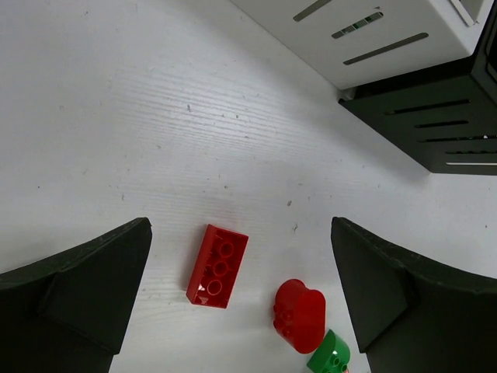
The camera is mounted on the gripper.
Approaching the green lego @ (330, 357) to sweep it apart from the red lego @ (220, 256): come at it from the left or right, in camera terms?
left
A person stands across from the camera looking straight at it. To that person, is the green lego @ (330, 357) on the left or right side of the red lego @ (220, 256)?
left
